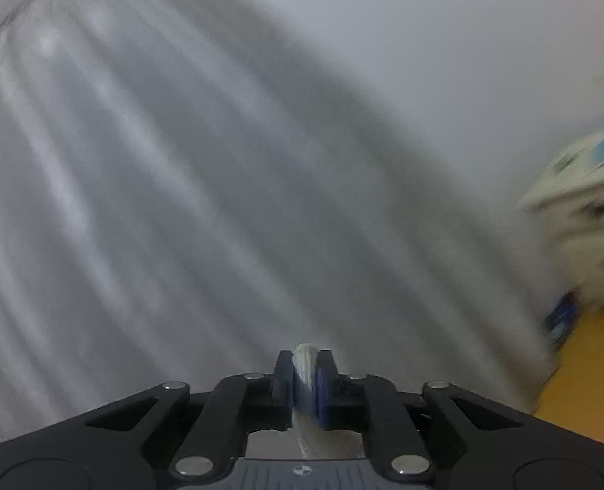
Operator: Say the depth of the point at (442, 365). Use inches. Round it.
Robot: 35 inches
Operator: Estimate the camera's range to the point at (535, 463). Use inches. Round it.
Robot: 2 inches
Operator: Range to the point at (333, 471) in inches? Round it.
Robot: 2 inches
